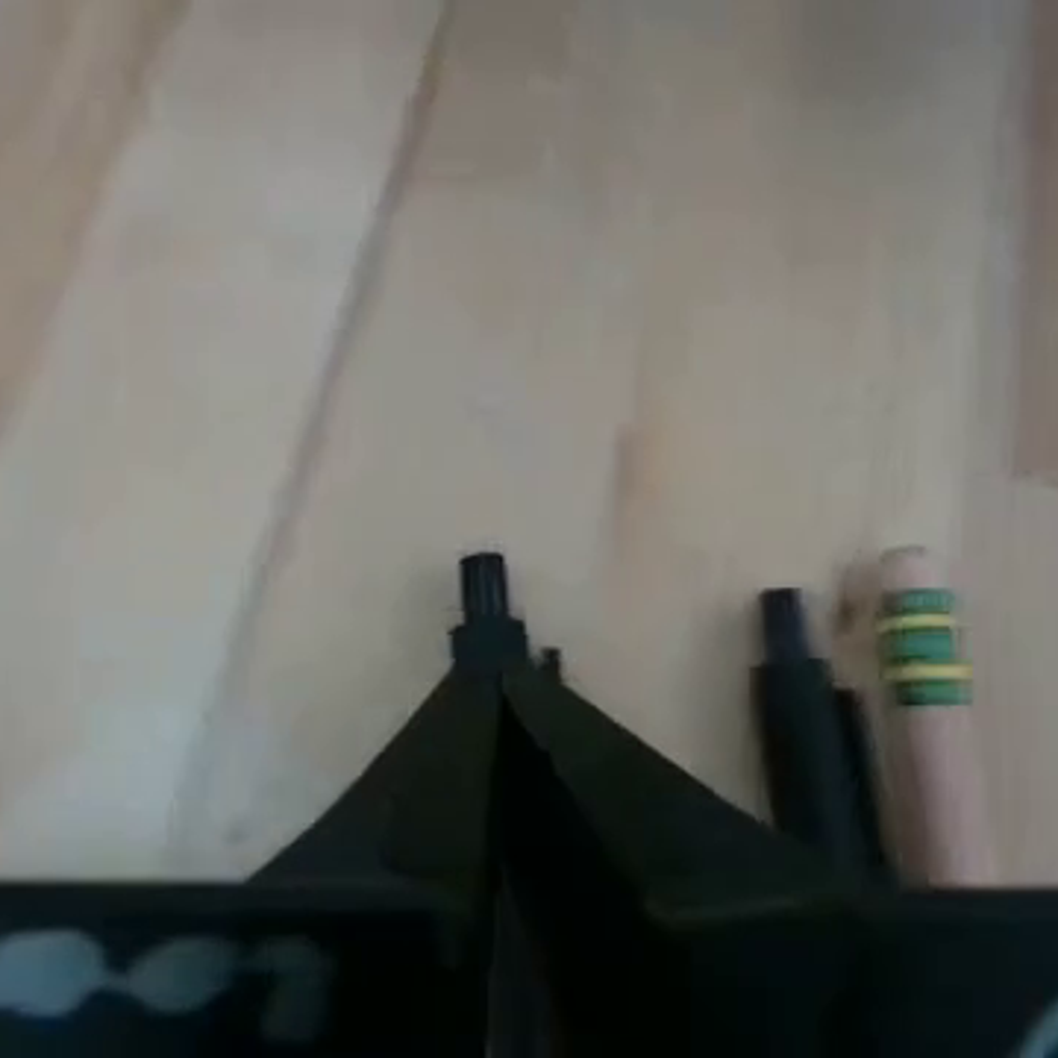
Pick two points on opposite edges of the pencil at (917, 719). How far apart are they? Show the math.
Physical size ≈ 1.1 cm
Opposite edges: (887, 723), (972, 712)
Size in pixels = √((972 - 887)² + (723 - 712)²) = 86 px
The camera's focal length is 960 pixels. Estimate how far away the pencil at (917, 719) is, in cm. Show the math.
Depth = focal length × physical size / size in pixels = 960 × 1.1 / 86 = 12.3 cm
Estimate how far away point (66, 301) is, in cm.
14.5
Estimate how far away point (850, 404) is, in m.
0.133
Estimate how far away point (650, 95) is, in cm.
15.1
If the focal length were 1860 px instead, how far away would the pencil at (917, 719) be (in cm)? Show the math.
Depth = focal length × physical size / size in pixels = 1860 × 1.1 / 86 = 23.8 cm
